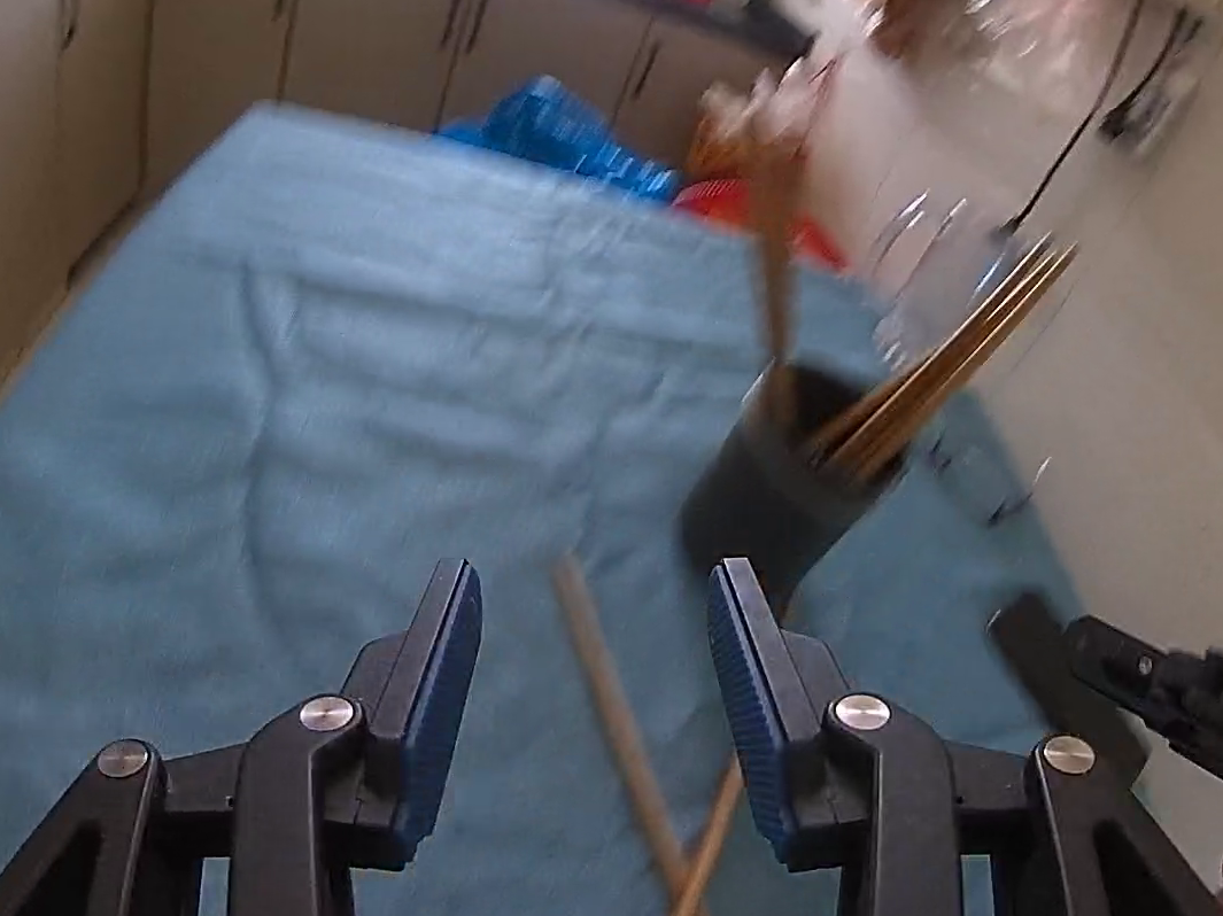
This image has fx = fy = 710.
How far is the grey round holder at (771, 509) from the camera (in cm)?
33.2
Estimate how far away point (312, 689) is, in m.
0.236
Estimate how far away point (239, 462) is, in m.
0.295
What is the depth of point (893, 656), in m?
0.348
